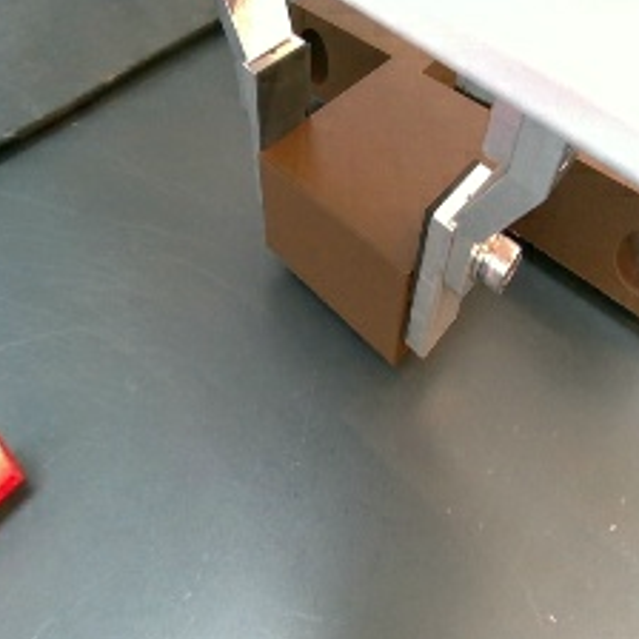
In this image, the depth of pixel (455, 460) is roughly 129 mm.
The distance of pixel (326, 295) from pixel (614, 423) is about 96 mm.
In the real scene, pixel (266, 623) and pixel (326, 406) are separated by 50 mm, point to point.
The straight-line distance between pixel (380, 312) and pixel (115, 15) is 194 mm.
